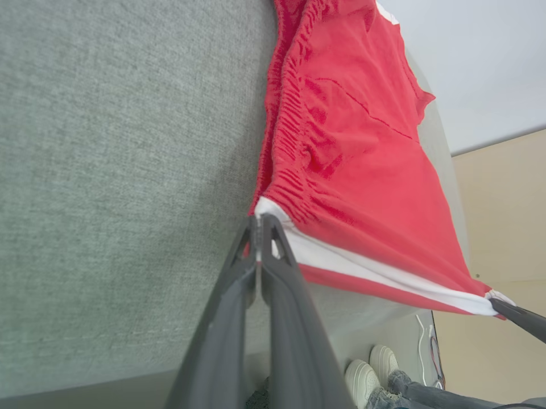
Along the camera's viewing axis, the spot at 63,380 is 9 cm out.
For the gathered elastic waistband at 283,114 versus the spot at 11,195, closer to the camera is the spot at 11,195.
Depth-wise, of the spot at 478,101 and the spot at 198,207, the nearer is the spot at 198,207.
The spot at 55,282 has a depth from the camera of 9 cm.
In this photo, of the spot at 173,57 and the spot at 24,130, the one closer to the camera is the spot at 24,130.
